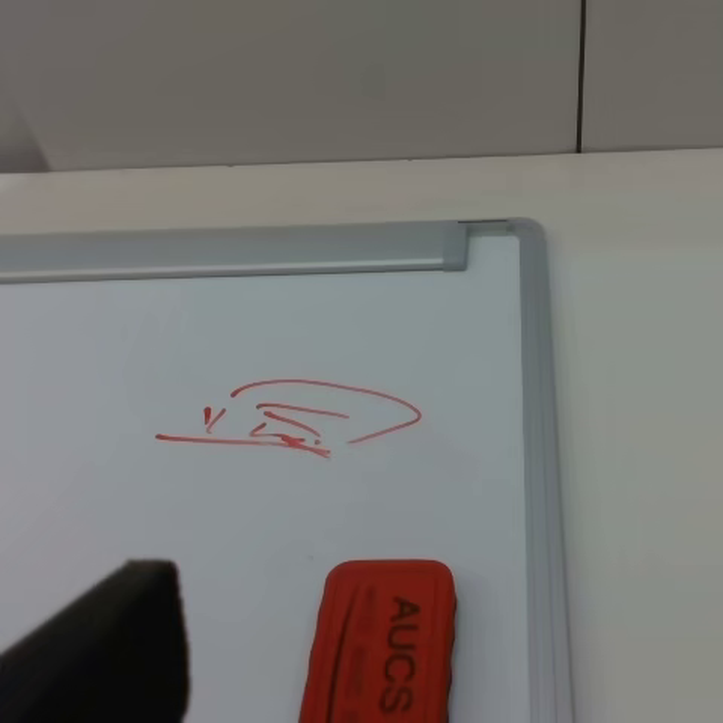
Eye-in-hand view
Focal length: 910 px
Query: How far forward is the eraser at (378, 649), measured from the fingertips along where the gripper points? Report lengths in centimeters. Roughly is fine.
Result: 21 centimeters.
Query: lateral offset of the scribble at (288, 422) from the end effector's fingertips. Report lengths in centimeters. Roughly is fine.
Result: Left 10 centimeters.
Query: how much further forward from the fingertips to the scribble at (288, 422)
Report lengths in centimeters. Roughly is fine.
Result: 34 centimeters.
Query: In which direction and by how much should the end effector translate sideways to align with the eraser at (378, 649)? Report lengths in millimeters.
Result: Left 40 millimeters.
